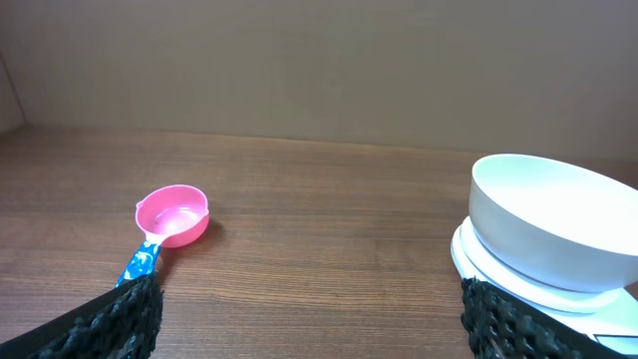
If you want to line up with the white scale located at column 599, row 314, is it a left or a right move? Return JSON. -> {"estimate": "right"}
